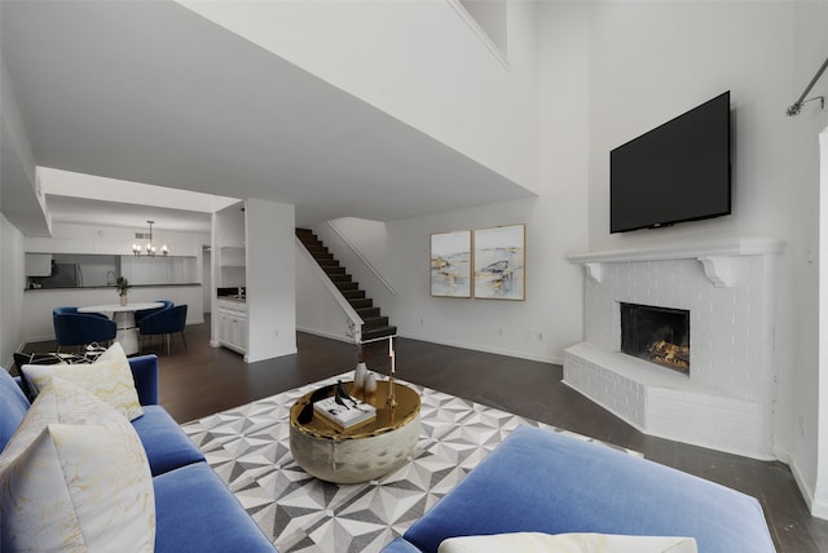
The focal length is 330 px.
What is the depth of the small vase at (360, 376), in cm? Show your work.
Edge pixels: (363, 362), (357, 388)
True size ~ 21.4 cm
Size in the image = sqrt((363 - 357)**2 + (388 - 362)**2) = 27 px
Distance from the camera = focal length * true size / size in the image = 330 * 21.4 / 27 = 261.6 cm
